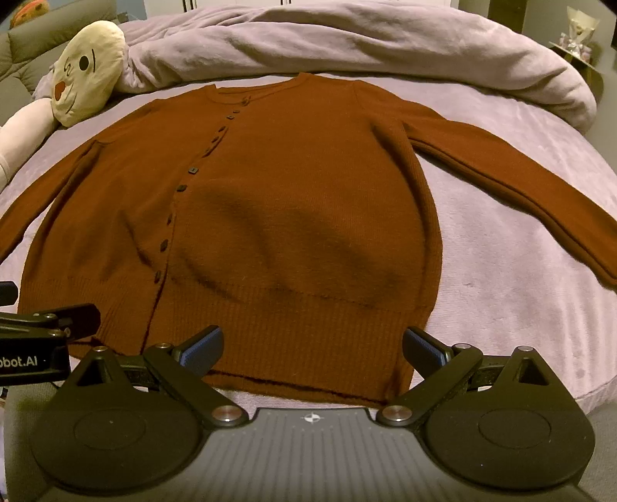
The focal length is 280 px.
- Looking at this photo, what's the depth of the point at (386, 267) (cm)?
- roughly 20.1 cm
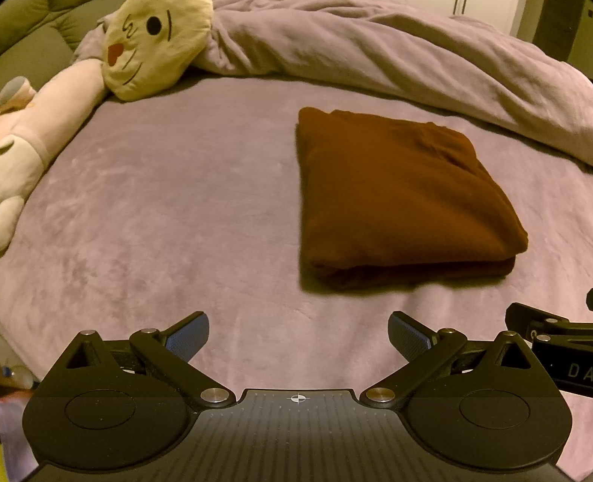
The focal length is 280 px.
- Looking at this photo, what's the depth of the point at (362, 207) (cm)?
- roughly 22.4 cm
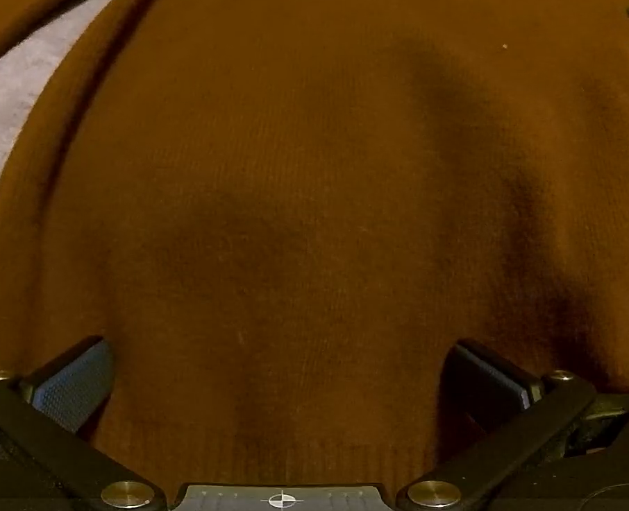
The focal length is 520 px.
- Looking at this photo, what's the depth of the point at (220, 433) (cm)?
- roughly 13.0 cm
